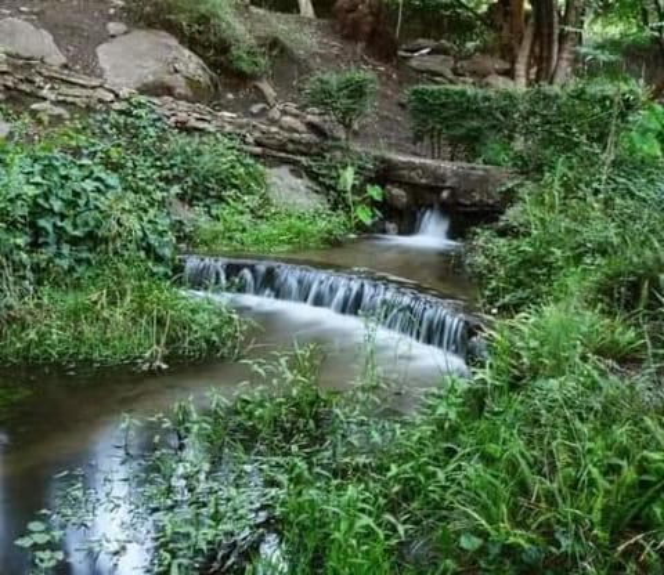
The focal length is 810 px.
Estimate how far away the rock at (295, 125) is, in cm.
903.1
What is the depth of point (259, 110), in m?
9.648
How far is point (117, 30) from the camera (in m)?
9.508
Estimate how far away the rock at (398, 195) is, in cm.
882.8
